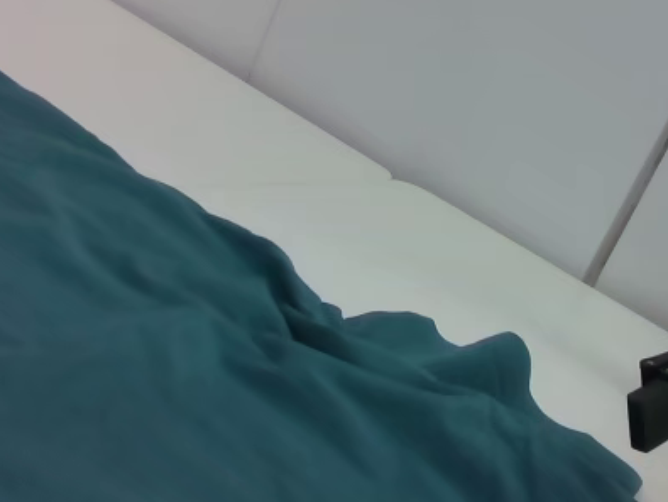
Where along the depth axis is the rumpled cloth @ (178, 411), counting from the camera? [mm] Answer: 400 mm
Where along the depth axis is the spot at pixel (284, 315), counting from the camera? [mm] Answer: 502 mm
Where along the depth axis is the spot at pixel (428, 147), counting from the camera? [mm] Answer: 915 mm
